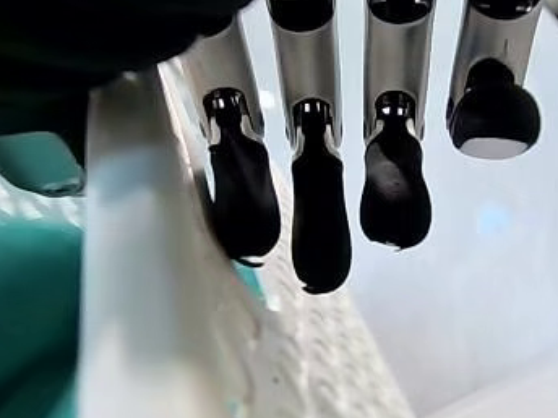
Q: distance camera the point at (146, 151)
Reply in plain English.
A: About 8.3cm.
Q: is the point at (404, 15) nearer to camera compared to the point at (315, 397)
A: yes
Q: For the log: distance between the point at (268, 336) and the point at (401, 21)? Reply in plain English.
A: Approximately 7.6cm.
